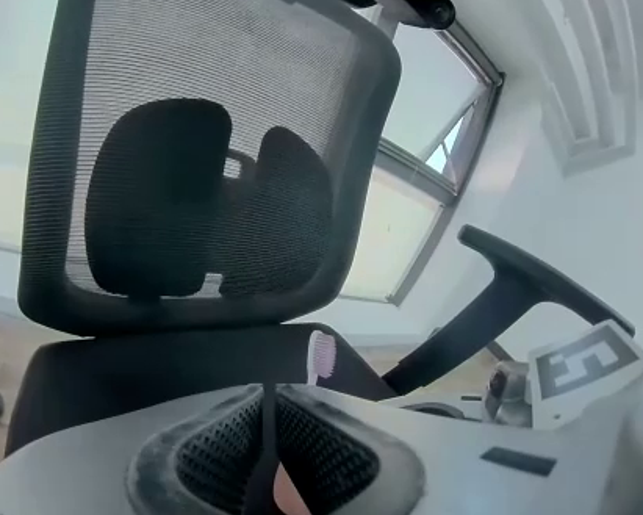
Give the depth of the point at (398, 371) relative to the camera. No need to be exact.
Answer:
Looking through the camera, the point at (398, 371) is about 37 centimeters away.
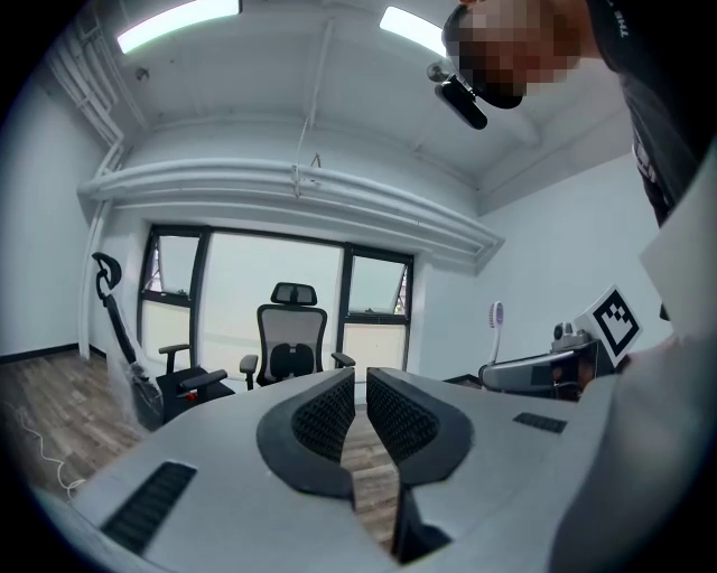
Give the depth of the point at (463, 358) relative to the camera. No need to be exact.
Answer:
Looking through the camera, the point at (463, 358) is about 208 centimeters away.
